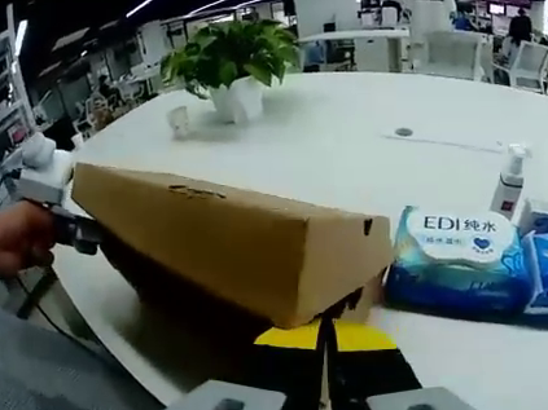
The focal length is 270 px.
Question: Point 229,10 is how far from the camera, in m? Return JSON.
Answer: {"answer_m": 4.98}

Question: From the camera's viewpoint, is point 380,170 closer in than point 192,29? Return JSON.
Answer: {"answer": true}

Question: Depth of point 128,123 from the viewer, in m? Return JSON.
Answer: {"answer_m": 1.21}

